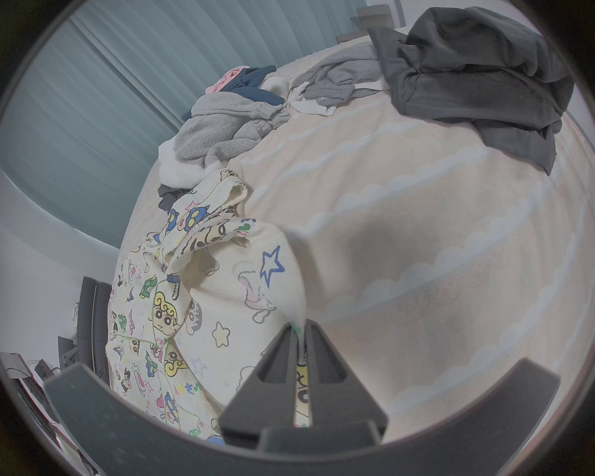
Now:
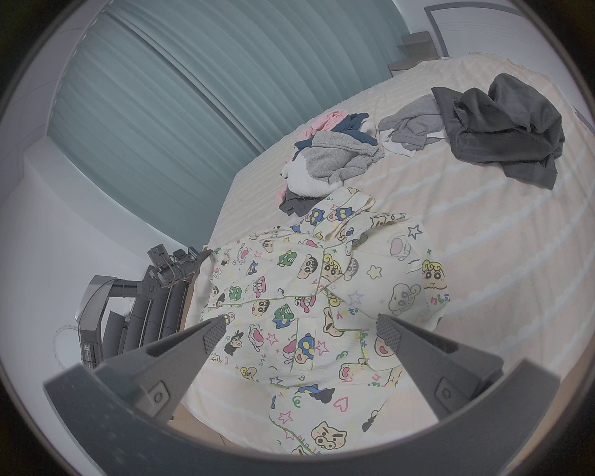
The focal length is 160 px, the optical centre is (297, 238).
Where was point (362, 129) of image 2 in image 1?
[263, 86]
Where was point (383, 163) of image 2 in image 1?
[285, 129]
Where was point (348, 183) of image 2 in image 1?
[231, 163]
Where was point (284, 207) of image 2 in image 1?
[164, 204]
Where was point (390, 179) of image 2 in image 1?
[286, 150]
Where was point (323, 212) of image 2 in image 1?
[177, 215]
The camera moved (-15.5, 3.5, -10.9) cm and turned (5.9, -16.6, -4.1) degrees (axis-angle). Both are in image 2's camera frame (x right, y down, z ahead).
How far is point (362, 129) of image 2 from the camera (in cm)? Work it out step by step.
Match in image 1: (263, 86)
Lens distortion: too large to triangulate
Estimated depth ≈ 38.8 cm
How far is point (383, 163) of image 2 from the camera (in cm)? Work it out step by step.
Match in image 1: (285, 129)
Lens distortion: too large to triangulate
Estimated depth ≈ 35.2 cm
